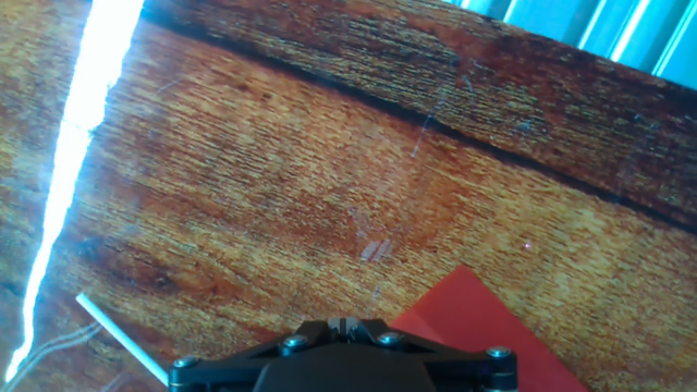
The spot at (327, 286) is how far from the camera? A rough figure will do. Don't use digits.

thirty centimetres

Does the gap between the lens and the spot at (522, 323) exceed 16 centimetres?

yes

Next, the distance between the spot at (353, 164) and the spot at (522, 323). A rough figure will do. Don't use digits.

thirteen centimetres

I'm wondering how far the spot at (327, 286) is from the spot at (380, 180). A rough figure will do. Don't use digits.

eight centimetres

So how far away from us is the spot at (535, 169) in this picture? A rough figure will do. Don't use digits.

twenty-seven centimetres

I want to know how far the spot at (100, 200) is from the camera. A rough figure will do. Don't use digits.

thirty-two centimetres

